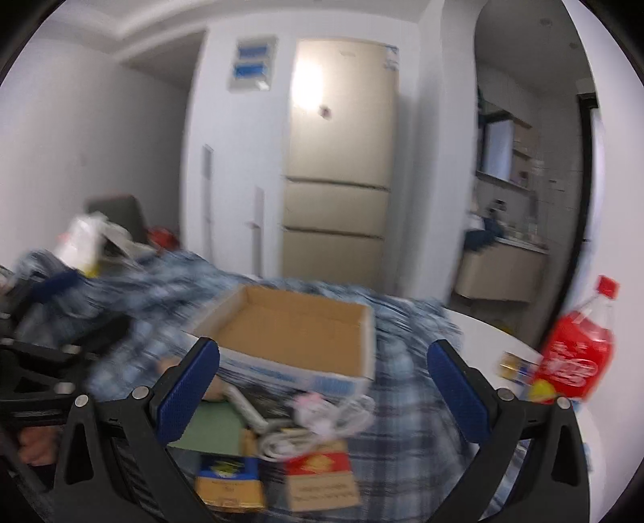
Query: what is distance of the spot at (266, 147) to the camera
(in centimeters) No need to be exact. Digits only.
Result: 154
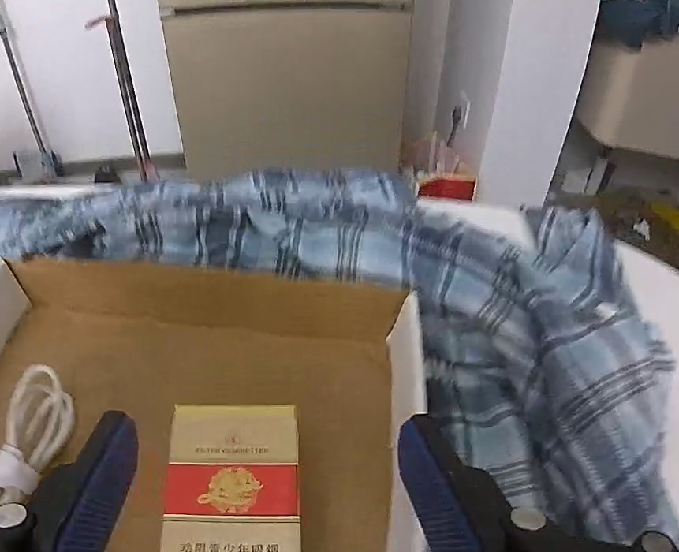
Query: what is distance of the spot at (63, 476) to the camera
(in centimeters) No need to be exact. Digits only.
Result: 8
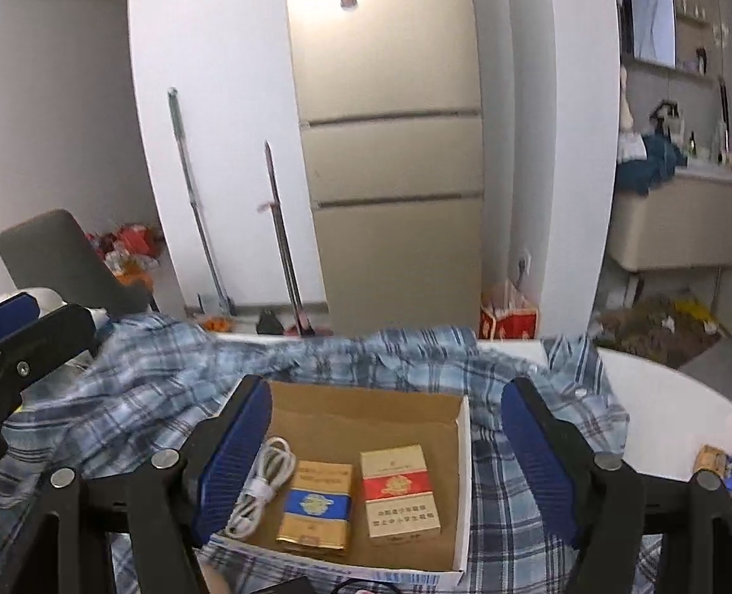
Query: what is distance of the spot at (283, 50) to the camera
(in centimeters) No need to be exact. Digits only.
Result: 131
